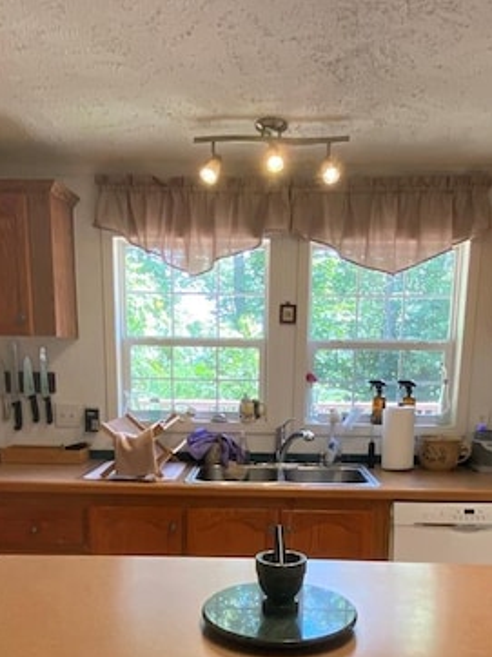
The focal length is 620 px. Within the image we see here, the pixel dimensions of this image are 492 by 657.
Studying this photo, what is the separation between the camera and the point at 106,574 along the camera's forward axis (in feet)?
4.66

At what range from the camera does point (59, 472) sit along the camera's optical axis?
2.84m

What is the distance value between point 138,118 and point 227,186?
2.04 ft

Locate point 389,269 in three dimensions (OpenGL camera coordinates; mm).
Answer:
(701, 239, -3168)

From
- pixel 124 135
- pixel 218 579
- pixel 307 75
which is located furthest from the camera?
pixel 124 135

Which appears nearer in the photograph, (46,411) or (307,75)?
(307,75)

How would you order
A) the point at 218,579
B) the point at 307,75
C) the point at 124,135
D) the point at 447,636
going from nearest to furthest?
the point at 447,636
the point at 218,579
the point at 307,75
the point at 124,135

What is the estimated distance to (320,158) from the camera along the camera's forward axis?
10.2ft

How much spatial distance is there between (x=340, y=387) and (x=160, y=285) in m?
1.08

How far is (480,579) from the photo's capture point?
1427 millimetres

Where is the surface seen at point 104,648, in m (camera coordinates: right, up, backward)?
(-0.26, -0.58, -1.03)

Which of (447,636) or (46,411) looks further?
(46,411)

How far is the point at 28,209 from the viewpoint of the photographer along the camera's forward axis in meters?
3.05

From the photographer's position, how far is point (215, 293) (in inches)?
132

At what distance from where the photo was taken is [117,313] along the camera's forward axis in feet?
11.0

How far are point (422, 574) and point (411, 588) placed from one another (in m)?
0.12

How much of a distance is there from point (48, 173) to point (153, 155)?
0.61 metres

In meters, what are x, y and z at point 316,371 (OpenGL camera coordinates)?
(0.37, -0.26, -3.30)

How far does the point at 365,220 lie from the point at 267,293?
59 cm

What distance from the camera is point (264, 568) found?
1.16m

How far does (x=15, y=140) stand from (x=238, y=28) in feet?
4.71

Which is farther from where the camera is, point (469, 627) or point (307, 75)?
point (307, 75)

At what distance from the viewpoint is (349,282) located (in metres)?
3.31
